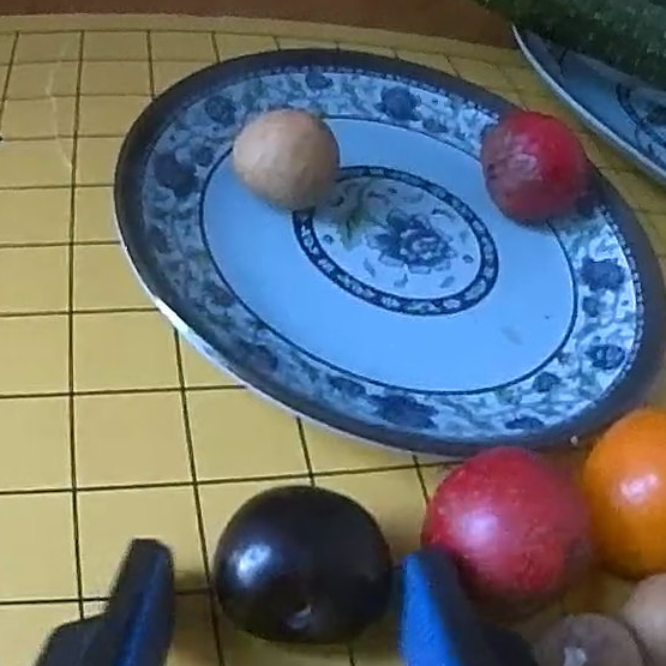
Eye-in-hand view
(1) Which way would a fan aimed from the red fruit @ (534,159) at the tan round fruit @ (281,153) push the air, left or right as seen by the camera?
(A) left (B) right
Solution: A
(2) After rotating the image 360 degrees, does the red fruit @ (534,159) appear to the left of the tan round fruit @ (281,153)?
(A) no (B) yes
Solution: A
